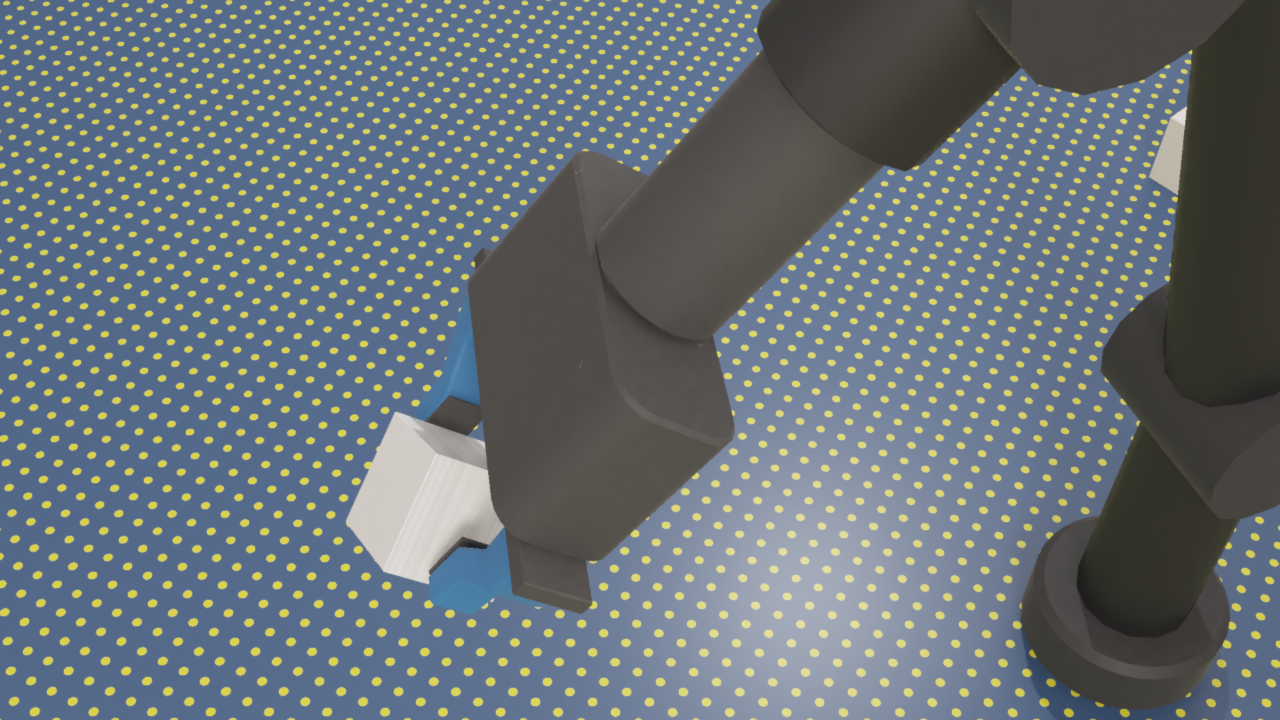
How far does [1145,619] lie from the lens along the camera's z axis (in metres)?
0.702

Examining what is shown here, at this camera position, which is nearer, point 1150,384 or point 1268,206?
point 1268,206

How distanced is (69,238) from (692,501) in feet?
1.298

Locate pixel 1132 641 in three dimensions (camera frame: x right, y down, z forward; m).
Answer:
(0.221, 0.126, 0.712)

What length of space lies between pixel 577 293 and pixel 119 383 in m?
0.501

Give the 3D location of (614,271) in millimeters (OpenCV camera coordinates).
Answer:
(-6, -22, 400)

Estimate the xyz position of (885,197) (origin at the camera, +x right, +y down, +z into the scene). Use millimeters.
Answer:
(148, -98, 954)

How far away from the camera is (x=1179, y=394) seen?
60.4 cm

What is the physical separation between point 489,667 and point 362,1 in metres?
0.522

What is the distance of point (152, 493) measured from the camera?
31.11 inches

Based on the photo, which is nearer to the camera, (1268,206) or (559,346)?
(559,346)

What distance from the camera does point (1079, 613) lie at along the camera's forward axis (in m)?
0.721

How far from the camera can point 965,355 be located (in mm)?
871

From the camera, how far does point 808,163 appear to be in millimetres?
368

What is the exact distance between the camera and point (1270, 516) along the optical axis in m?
0.805

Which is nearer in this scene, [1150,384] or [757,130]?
[757,130]

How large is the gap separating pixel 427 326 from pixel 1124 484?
387mm

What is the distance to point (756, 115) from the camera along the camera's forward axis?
37.0cm

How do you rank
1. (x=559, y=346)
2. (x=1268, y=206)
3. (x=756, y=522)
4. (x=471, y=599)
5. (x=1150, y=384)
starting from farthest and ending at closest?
1. (x=756, y=522)
2. (x=1150, y=384)
3. (x=1268, y=206)
4. (x=471, y=599)
5. (x=559, y=346)

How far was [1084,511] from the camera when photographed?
803mm

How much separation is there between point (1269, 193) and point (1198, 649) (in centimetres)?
28.8

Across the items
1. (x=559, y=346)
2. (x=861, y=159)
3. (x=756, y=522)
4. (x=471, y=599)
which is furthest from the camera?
(x=756, y=522)

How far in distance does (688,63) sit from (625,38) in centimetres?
4.8
